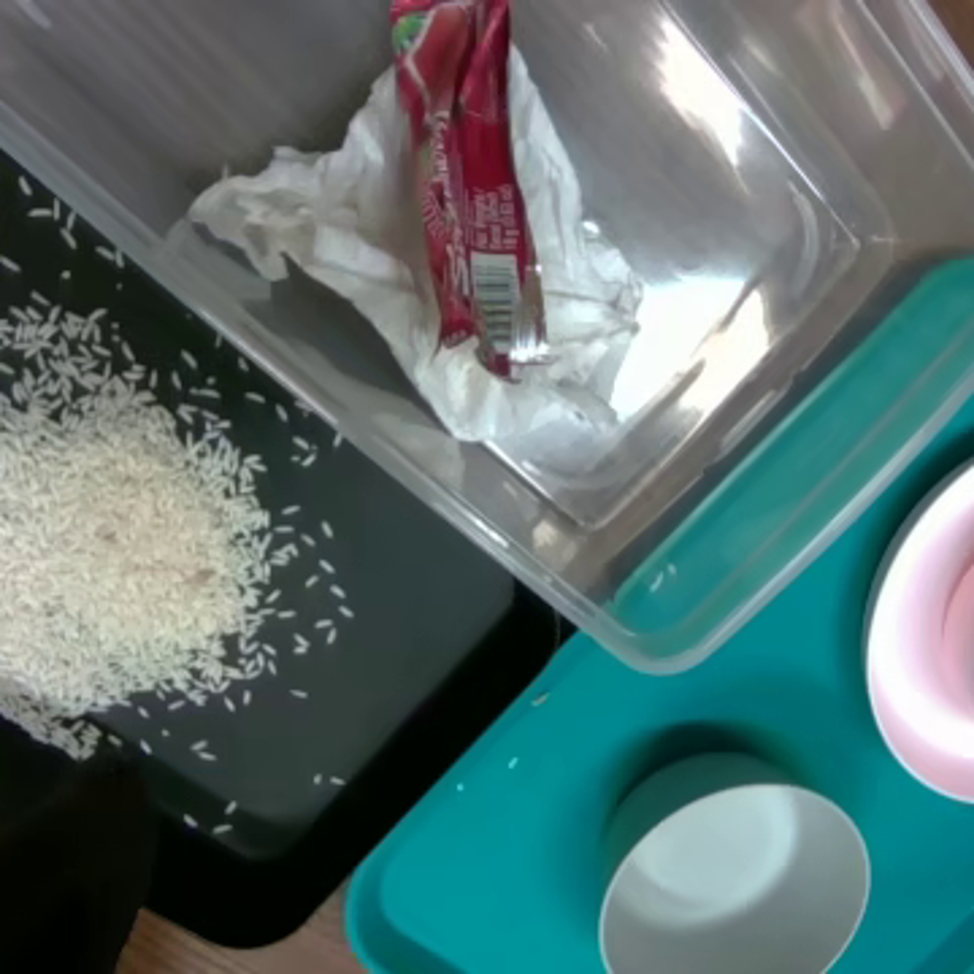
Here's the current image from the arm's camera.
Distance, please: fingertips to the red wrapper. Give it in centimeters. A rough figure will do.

22 cm.

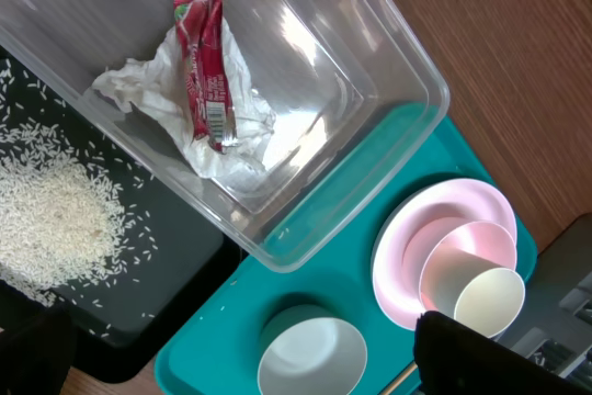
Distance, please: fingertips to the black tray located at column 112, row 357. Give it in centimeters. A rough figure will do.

32 cm.

